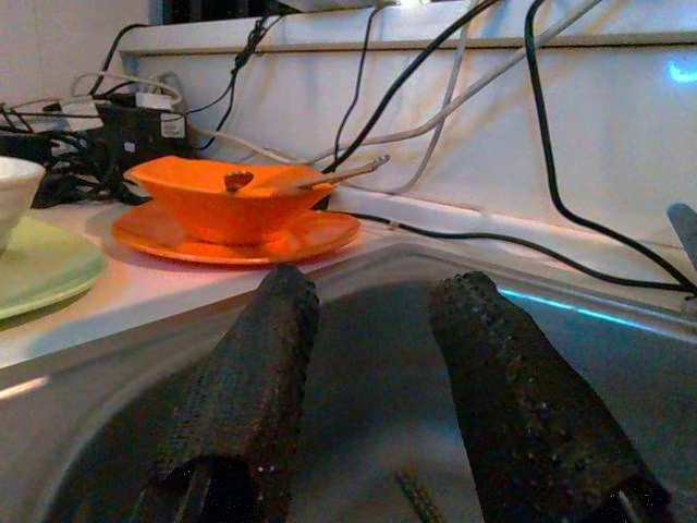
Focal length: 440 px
Of the spot at pixel (x=665, y=299) and the spot at pixel (x=264, y=48), the shallower in depth is the spot at pixel (x=665, y=299).
In this image, the depth of the spot at pixel (x=96, y=83) is roughly 73 cm.
The distance from the spot at pixel (x=96, y=83) to the spot at pixel (x=441, y=246) is 65 cm.
The spot at pixel (x=441, y=246) sits 45 cm from the camera.
The direct distance between the spot at pixel (x=613, y=175) and the spot at pixel (x=586, y=286) works out to 10 cm.
